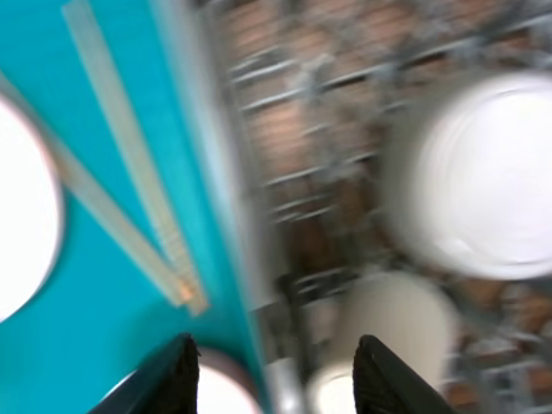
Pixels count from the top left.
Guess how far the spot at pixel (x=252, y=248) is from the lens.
The estimated depth of the spot at pixel (x=252, y=248) from the camera is 0.197m.
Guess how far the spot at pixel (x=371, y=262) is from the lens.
The estimated depth of the spot at pixel (x=371, y=262) from the camera is 0.283m.
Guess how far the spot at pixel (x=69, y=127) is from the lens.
The estimated depth of the spot at pixel (x=69, y=127) from the camera is 0.297m.
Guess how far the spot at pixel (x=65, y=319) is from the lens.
The estimated depth of the spot at pixel (x=65, y=319) from the camera is 0.319m.
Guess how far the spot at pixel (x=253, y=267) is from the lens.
The estimated depth of the spot at pixel (x=253, y=267) from the camera is 0.199m.
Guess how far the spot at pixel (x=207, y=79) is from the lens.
The estimated depth of the spot at pixel (x=207, y=79) from the camera is 0.185m.
